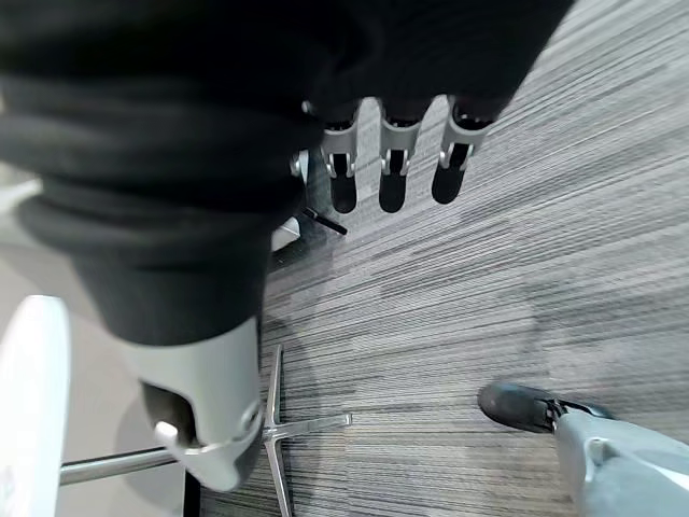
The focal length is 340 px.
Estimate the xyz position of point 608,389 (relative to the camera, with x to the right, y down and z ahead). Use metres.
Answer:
(0.410, 0.170, 0.498)

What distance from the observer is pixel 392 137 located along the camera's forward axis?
0.469 feet

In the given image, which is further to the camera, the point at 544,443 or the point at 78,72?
the point at 544,443

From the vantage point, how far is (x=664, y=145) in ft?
1.695

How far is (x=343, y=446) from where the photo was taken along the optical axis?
2.532 feet

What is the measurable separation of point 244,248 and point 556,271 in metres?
0.643

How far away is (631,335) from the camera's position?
0.494 meters

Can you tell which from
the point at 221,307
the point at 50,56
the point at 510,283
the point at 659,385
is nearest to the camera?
the point at 50,56

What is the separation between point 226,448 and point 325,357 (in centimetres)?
77.3

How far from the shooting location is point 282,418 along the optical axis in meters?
0.912

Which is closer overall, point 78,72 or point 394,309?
point 78,72

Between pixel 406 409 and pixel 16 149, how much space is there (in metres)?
0.736

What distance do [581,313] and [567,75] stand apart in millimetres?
440

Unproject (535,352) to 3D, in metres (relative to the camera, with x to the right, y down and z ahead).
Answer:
(0.342, 0.131, 0.566)

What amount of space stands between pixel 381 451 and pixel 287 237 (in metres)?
0.511

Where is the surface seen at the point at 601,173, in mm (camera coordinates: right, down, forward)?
(448, -166, 561)

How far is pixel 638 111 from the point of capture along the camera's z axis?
0.548 m

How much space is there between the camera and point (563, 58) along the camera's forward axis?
0.636 meters

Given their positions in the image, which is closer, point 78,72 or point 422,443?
point 78,72

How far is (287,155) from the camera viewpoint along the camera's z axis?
5.7cm

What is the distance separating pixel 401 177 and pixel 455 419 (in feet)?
1.947

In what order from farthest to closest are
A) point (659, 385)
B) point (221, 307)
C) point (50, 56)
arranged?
1. point (659, 385)
2. point (221, 307)
3. point (50, 56)

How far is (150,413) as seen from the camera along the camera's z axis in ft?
0.296
